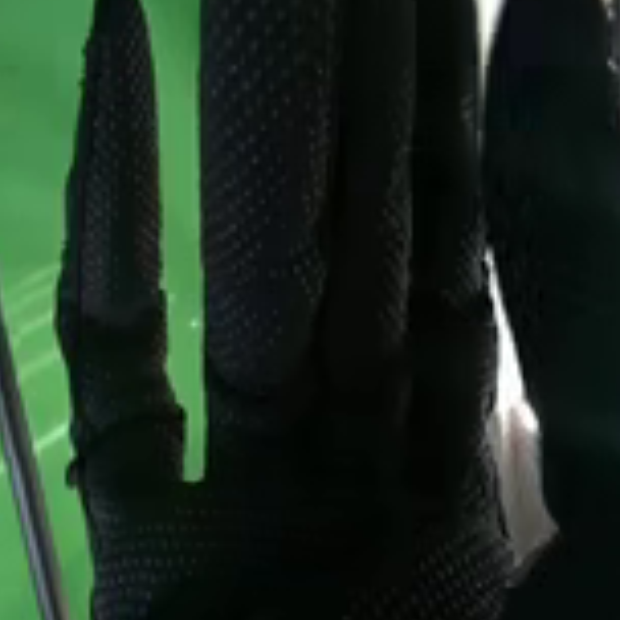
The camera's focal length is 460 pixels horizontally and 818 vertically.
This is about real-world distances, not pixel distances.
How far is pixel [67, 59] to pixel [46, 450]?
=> 54.3 centimetres.
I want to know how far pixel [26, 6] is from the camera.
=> 98.1 centimetres.
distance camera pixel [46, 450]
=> 112.3 centimetres.
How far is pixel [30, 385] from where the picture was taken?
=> 108.8 centimetres.
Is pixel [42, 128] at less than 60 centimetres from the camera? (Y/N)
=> N.
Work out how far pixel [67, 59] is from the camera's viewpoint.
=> 103.5 centimetres.
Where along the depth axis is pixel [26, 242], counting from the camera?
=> 104.3 centimetres.
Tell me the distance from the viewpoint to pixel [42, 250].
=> 106.2 centimetres.
